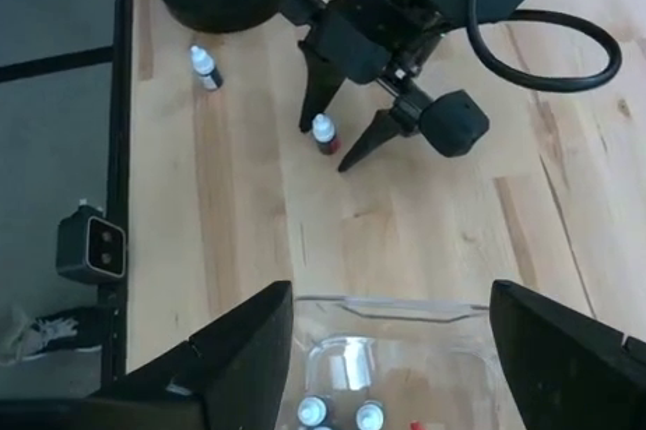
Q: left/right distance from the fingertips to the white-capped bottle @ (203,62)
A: left 15.0 centimeters
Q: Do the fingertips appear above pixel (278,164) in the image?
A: no
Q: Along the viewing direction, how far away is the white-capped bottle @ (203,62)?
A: 40.5 centimeters
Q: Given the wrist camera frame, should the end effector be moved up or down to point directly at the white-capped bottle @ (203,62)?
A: up
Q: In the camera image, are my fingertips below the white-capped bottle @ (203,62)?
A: yes
